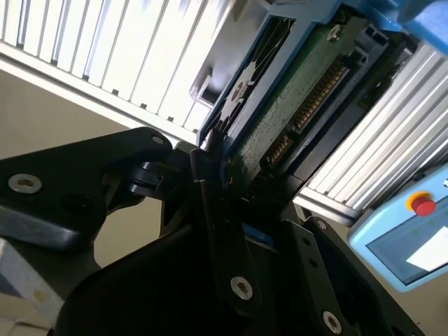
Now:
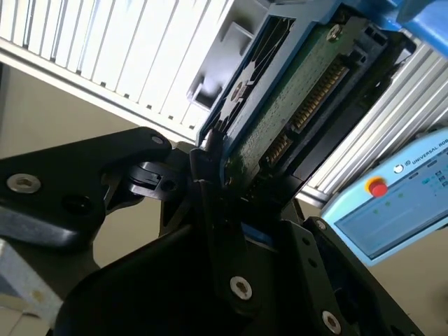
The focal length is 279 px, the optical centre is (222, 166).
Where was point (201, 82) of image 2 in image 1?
[210, 75]
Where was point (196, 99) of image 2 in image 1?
[202, 96]
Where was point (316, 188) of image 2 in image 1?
[343, 203]
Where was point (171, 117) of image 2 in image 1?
[170, 119]
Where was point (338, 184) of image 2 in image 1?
[369, 199]
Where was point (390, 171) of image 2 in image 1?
[439, 184]
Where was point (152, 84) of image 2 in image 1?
[148, 78]
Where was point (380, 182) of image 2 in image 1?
[426, 198]
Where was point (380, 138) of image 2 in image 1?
[425, 145]
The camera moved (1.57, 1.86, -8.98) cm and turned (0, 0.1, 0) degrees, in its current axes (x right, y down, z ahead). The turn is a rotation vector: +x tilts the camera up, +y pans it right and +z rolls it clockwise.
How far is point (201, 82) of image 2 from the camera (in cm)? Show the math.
Match in image 1: (210, 75)
Lens distortion: small
Corrected for the turn = (210, 75) rotated by (0, -0.1, 0) degrees = (210, 75)
Disparity in x = 210 - 201 = 9 px, too small to triangulate
Depth by eye ≈ 44.4 cm
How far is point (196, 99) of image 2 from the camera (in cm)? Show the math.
Match in image 1: (202, 96)
Lens distortion: small
Corrected for the turn = (202, 96) rotated by (0, -0.1, 0) degrees = (202, 96)
Disparity in x = 202 - 196 = 6 px, too small to triangulate
Depth by eye ≈ 45.6 cm
